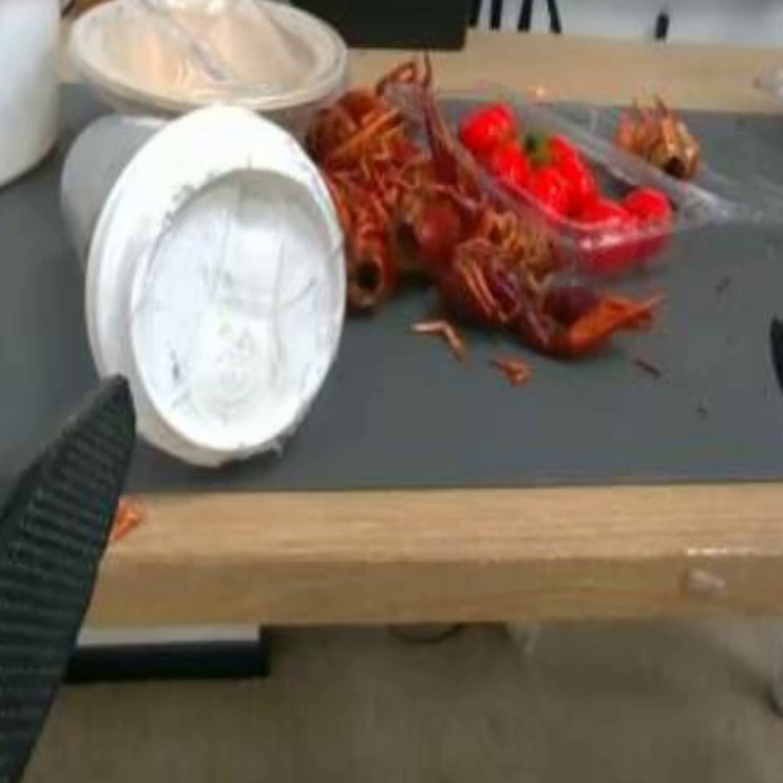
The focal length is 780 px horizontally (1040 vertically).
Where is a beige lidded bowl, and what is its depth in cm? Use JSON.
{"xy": [201, 48], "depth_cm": 47.2}
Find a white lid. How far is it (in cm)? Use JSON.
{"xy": [211, 277], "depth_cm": 27.3}
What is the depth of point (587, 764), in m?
1.099
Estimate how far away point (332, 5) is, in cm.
73.6
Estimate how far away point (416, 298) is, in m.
0.382
